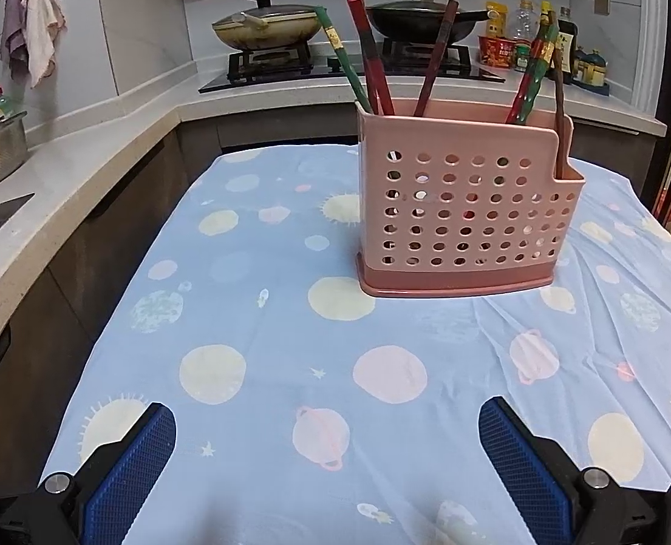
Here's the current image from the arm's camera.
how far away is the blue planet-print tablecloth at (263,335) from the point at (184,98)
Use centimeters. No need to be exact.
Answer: 73
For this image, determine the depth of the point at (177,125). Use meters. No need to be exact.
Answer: 0.73
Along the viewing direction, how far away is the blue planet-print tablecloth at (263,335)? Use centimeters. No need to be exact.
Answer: 27
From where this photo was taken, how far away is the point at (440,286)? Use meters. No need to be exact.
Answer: 0.30
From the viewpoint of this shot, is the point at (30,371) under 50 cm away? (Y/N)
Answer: Y
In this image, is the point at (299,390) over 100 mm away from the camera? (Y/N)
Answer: Y
